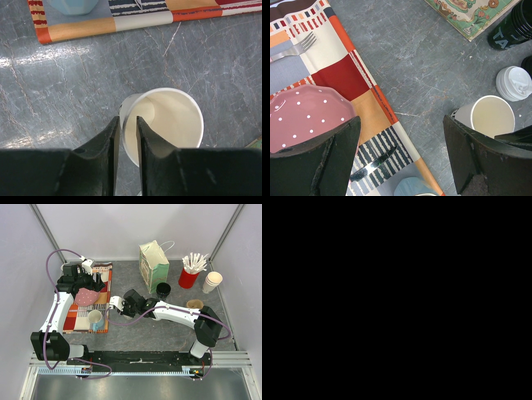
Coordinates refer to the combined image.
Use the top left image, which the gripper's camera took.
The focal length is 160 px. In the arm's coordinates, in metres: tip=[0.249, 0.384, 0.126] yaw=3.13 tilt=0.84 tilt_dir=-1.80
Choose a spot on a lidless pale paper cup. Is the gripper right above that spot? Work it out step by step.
Lidless pale paper cup: pixel (163, 122)
Where the gripper would land: (112, 107)
Offset right in the image ~ 0.064 m
Offset up in the image ~ -0.017 m
Image right, in the arm's axes = (cos(yaw), sin(yaw)) = (cos(3.13), sin(3.13)) = (-1.000, 0.012)
Image up, in the arm's axes = (-sin(yaw), cos(yaw)) = (-0.012, -1.000)
Move = offset right * image right + offset up * image up = 0.064 * (-1.000, 0.012) + (-0.017) * (-0.012, -1.000) = (-0.064, 0.018) m
New position = tip + move = (0.249, 0.384) + (-0.064, 0.018) = (0.185, 0.402) m
Length of the move = sqrt((-0.064)**2 + 0.018**2) = 0.066 m
Lined up (within 0.02 m)? 0.066 >= 0.02, so no
